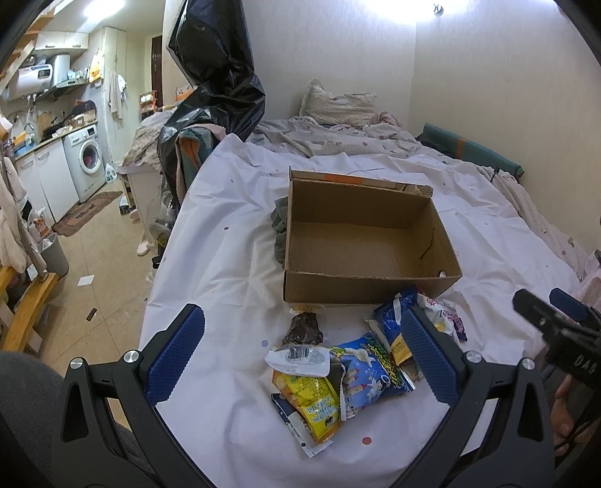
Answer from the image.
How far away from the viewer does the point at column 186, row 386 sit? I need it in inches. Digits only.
8.7
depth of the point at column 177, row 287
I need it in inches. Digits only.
13.9
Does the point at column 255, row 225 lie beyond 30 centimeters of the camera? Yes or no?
Yes.
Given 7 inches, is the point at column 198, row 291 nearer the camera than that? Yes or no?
No.
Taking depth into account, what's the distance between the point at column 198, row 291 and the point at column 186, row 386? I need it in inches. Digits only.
6.7
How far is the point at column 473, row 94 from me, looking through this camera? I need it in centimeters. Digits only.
96.5
